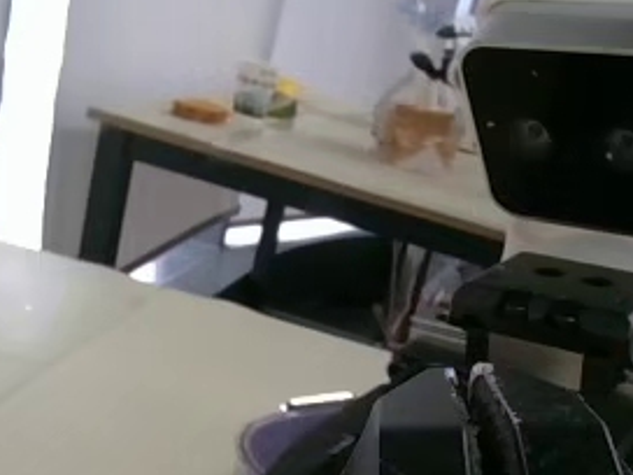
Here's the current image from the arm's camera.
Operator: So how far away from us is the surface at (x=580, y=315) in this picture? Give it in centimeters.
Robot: The surface at (x=580, y=315) sits about 16 cm away.
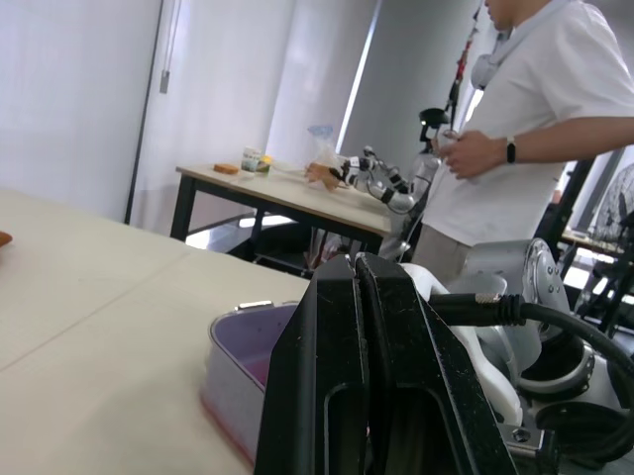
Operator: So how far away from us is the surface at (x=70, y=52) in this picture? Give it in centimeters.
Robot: The surface at (x=70, y=52) sits about 89 cm away.
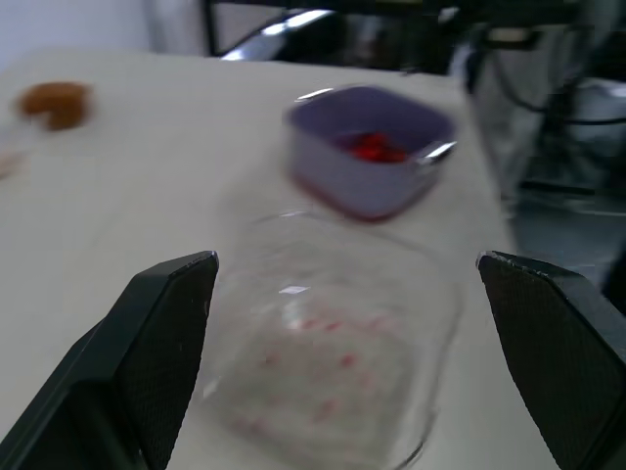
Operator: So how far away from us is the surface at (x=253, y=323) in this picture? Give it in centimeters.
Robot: The surface at (x=253, y=323) sits about 29 cm away.
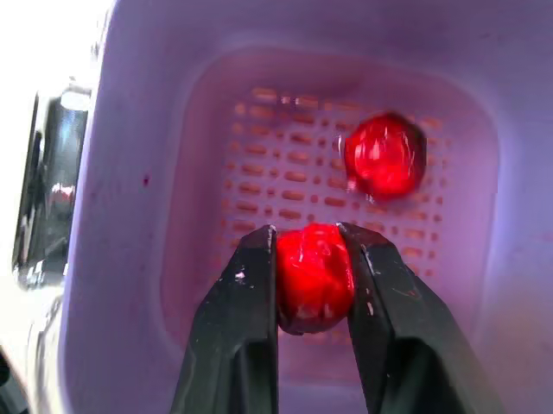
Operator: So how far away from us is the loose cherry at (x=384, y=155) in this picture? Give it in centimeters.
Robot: The loose cherry at (x=384, y=155) sits about 14 cm away.
